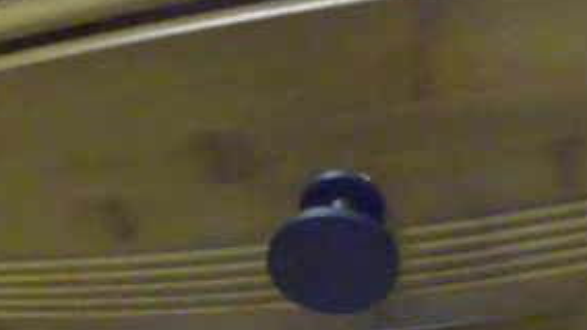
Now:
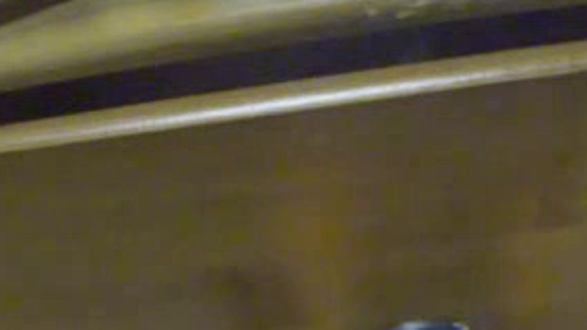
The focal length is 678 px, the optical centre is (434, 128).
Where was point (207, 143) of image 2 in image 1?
[194, 44]
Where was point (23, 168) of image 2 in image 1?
[68, 68]
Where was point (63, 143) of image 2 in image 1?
[97, 49]
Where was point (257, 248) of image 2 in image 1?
[225, 117]
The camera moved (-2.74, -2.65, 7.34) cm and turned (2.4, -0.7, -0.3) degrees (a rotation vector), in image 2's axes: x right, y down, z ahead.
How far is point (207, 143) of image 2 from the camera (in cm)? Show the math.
In image 1: (194, 44)
Lens distortion: too large to triangulate
Depth by eye ≈ 13.8 cm
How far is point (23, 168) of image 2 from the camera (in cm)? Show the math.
In image 1: (68, 68)
Lens distortion: too large to triangulate
Depth by eye ≈ 13.8 cm
